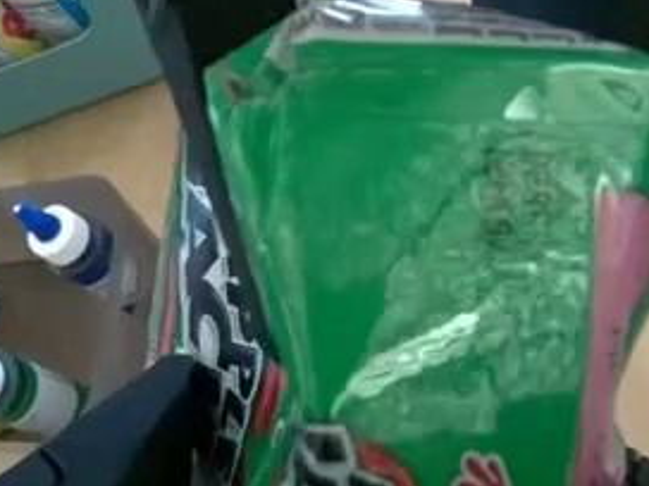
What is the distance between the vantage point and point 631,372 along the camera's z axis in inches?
14.34

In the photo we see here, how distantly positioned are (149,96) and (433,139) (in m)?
0.491

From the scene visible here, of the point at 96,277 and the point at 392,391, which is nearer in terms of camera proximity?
the point at 392,391

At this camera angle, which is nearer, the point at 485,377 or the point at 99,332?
the point at 485,377

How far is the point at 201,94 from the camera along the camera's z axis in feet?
0.233

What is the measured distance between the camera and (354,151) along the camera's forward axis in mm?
59

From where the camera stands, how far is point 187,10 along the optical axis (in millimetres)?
68

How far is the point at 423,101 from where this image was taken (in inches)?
2.33

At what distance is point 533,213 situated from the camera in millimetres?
59

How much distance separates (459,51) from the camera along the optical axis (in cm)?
6.0

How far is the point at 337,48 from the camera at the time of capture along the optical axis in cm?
6.0

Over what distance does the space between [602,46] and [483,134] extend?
0.51 inches

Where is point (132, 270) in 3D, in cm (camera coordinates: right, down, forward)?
(-10.3, 1.5, 40.3)

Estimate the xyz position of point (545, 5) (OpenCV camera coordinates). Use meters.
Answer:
(0.024, -0.026, 0.088)

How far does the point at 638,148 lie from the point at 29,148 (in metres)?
0.539

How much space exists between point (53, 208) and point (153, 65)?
0.543ft

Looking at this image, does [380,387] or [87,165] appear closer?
[380,387]

